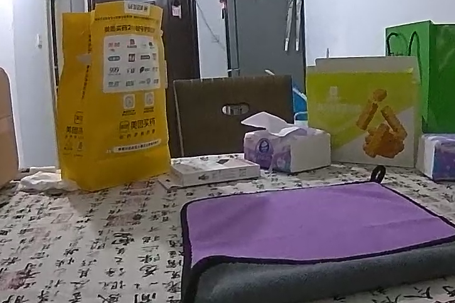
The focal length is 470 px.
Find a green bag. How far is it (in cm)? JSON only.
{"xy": [436, 44], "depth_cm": 77.2}
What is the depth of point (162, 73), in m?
0.782
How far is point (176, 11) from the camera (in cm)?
464.3
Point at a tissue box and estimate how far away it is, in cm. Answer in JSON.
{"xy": [283, 146], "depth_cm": 76.2}
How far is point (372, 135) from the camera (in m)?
0.795
